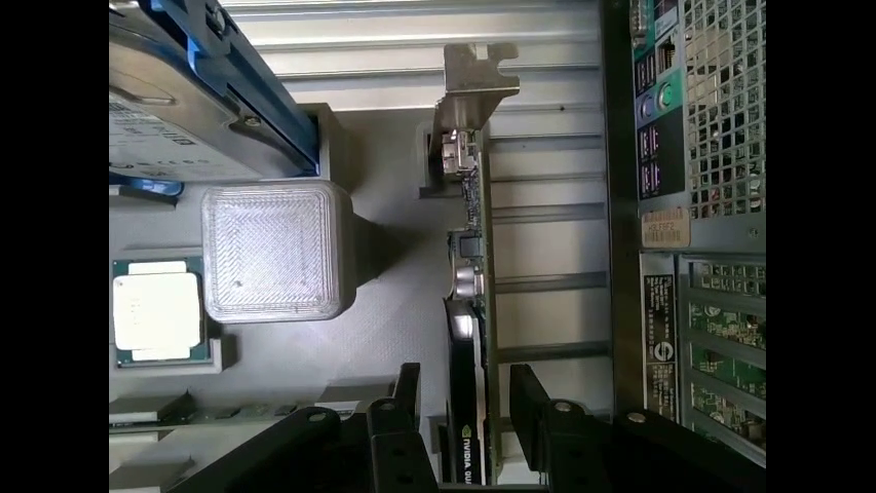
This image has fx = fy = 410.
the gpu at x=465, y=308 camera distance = 152 mm
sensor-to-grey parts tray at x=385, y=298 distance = 219 mm
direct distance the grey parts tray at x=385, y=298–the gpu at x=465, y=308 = 77 mm
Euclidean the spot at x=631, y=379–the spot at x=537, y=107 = 156 mm
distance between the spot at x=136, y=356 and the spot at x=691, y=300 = 277 mm
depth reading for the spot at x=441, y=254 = 221 mm
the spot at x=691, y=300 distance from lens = 199 mm
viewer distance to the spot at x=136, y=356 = 200 mm
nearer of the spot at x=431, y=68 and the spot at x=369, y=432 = the spot at x=369, y=432
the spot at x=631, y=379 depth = 211 mm
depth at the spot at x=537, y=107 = 228 mm
